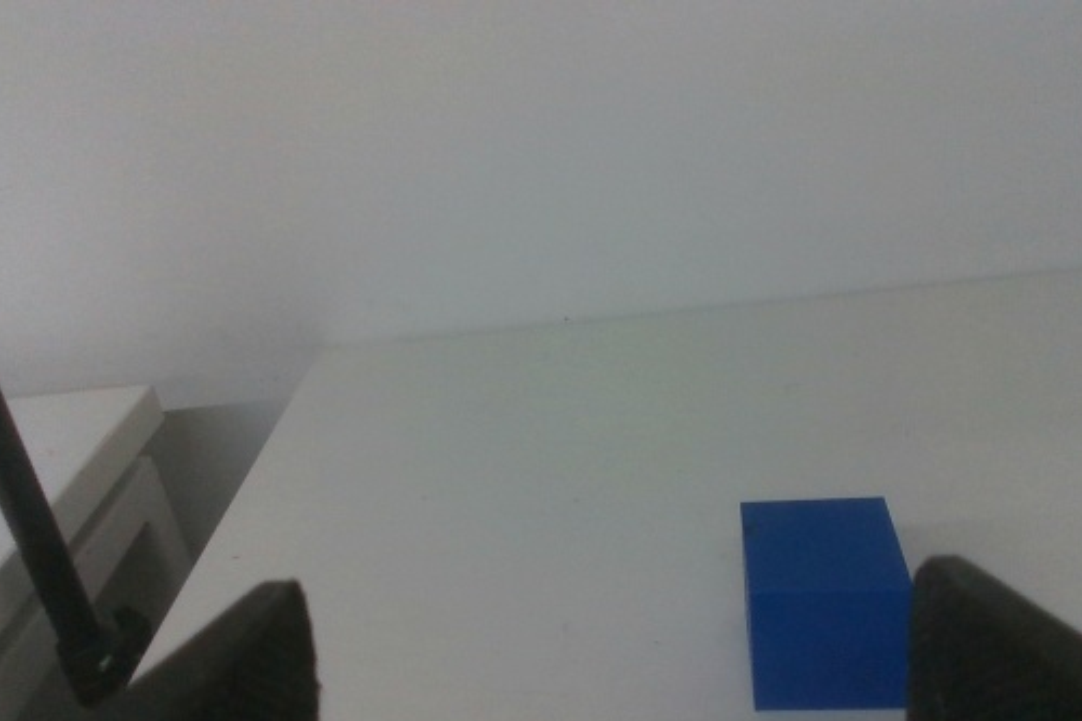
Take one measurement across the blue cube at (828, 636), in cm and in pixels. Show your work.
Real size ≈ 6.9 cm
Opposite edges: (823, 502), (832, 709)
Size in the image = √((832 − 823)² + (709 − 502)²) = 207 px
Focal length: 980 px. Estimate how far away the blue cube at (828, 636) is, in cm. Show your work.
Distance = focal length × real size / size in the image = 980 × 6.9 / 207 = 32.7 cm
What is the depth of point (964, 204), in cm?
61.2
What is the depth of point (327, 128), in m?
0.596
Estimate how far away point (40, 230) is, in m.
0.630
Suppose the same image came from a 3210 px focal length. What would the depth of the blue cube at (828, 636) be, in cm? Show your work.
Distance = focal length × real size / size in the image = 3210 × 6.9 / 207 = 107.0 cm
